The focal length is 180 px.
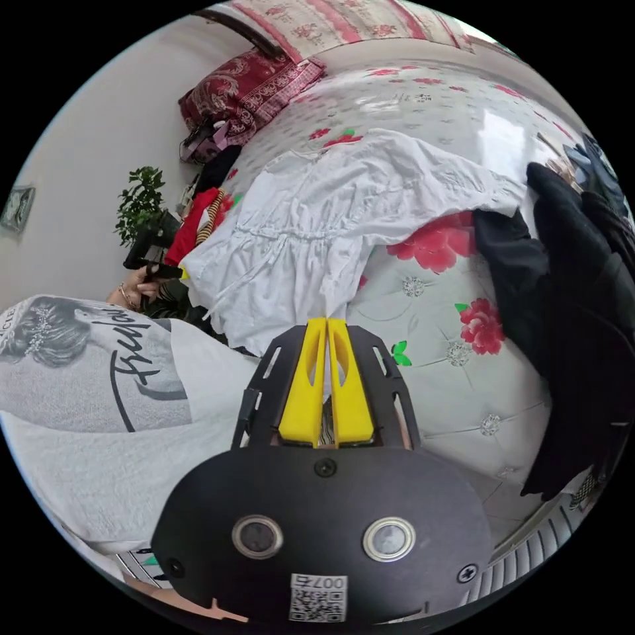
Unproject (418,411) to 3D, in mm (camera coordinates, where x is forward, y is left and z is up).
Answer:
(251, -159, -140)

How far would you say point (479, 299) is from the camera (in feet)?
0.769

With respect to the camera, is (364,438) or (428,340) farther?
(428,340)

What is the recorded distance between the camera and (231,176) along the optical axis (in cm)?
76.7

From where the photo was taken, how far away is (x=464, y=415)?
8.50 inches

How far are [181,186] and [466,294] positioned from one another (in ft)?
6.424

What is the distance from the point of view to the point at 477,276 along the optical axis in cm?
23.9

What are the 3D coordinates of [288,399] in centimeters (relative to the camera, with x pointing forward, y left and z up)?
(6.9, 1.2, -3.0)

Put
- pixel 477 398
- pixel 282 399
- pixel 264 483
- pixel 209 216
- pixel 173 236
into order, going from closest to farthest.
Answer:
pixel 264 483 → pixel 282 399 → pixel 477 398 → pixel 209 216 → pixel 173 236

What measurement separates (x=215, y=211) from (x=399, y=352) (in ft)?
3.086

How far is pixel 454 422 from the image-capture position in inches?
8.71

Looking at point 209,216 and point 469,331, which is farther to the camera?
point 209,216

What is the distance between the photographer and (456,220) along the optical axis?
0.264m

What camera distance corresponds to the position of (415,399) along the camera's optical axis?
25.8cm

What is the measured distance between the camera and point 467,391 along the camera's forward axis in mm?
221

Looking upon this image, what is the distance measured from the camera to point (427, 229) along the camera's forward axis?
291 mm

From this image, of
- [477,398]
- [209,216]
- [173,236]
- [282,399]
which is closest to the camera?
[282,399]

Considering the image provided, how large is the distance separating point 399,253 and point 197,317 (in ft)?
5.321

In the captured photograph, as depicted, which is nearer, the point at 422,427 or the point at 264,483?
the point at 264,483

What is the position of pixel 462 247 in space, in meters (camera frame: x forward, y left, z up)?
(0.256, -0.258, 0.137)

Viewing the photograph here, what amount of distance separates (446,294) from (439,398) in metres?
0.169

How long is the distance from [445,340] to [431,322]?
0.038 m

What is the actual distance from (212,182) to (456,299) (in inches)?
49.40
